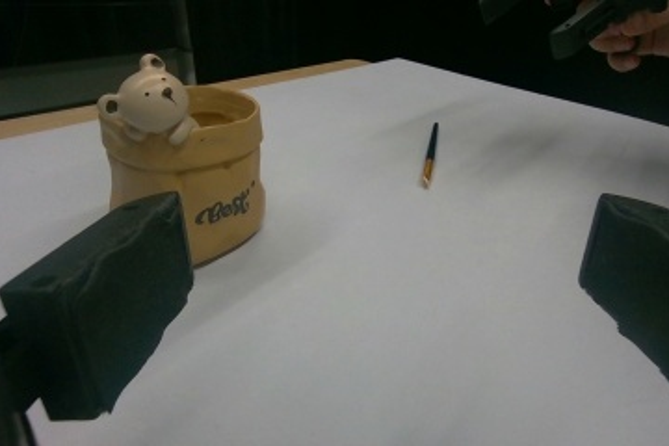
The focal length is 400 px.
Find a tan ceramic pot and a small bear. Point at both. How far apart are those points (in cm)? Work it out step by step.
Tan ceramic pot: at (207, 168), depth ≈ 19.4 cm
Small bear: at (149, 103), depth ≈ 16.1 cm
Offset in the image plane ≈ 2.4 cm
Depth offset = 19.4 - 16.1 = 3.3 cm
Distance = √(offset in the image plane² + depth offset²) = √(2.4² + 3.3²) = 4.1 cm
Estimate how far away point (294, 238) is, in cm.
25.2
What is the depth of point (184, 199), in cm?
19.6
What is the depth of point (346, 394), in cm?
16.5
